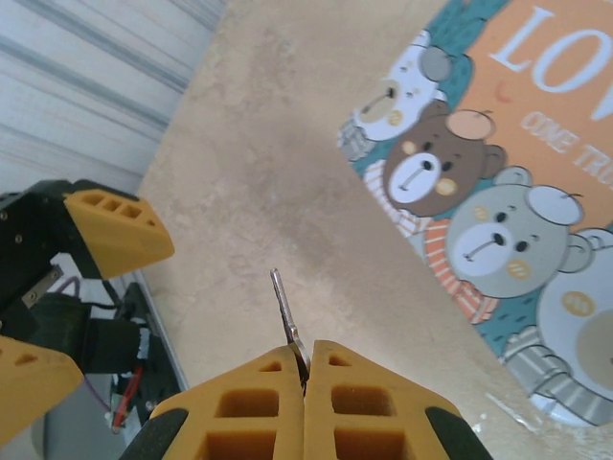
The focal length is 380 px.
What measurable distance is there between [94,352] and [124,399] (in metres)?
0.073

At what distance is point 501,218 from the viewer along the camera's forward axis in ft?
0.467

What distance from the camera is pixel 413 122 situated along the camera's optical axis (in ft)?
0.599

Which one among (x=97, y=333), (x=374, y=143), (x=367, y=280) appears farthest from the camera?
(x=97, y=333)

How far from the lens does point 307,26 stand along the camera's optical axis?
0.401 m

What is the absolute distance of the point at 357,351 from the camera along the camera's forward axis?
257mm

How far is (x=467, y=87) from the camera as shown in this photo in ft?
0.546

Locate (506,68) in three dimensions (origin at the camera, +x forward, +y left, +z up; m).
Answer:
(0.156, -0.083, 0.068)

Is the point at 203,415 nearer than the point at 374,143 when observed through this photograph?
Yes

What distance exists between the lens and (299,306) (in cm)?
30.5

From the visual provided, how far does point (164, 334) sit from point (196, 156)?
0.767ft

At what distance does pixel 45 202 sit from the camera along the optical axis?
0.685 ft

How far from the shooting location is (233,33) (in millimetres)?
526

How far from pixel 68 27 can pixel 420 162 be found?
596mm

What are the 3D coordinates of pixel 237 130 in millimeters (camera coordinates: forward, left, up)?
(447, 85, 117)

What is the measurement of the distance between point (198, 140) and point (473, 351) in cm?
43.6

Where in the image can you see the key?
[285, 316]
